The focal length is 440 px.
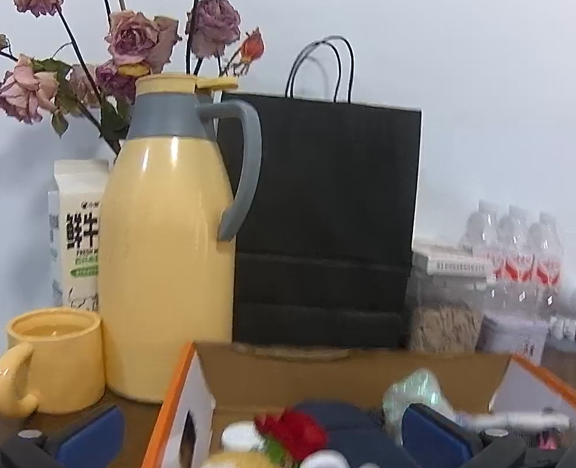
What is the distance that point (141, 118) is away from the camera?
1.268 feet

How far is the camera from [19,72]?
0.365 m

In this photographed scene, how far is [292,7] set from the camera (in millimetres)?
607

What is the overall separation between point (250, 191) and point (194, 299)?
0.109 meters

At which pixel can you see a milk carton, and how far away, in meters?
(77, 237), 0.442 meters

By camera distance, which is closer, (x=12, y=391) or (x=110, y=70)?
(x=12, y=391)

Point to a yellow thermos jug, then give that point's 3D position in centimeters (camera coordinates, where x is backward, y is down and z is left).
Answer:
(167,260), at (-37.4, 2.2, 10.5)

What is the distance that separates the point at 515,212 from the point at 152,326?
58.2 cm

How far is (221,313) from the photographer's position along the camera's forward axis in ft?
1.356

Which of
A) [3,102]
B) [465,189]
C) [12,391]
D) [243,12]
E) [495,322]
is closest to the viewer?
[12,391]

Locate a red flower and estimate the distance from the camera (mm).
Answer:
(293, 433), 237 mm

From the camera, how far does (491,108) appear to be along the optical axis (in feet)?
2.133

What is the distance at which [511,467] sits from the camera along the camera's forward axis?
7.3cm

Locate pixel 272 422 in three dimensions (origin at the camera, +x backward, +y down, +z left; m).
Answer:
(-0.244, 0.112, 0.009)

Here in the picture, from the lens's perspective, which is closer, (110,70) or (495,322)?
(110,70)

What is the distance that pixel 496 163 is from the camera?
660 millimetres

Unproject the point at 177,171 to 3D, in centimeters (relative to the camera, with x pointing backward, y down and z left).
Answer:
(-37.8, -5.7, 9.7)

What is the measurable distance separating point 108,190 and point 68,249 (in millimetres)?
109

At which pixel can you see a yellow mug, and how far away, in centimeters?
(54, 363), 32.9 centimeters

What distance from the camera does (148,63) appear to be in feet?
1.358

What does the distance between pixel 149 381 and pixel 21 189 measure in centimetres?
42.8
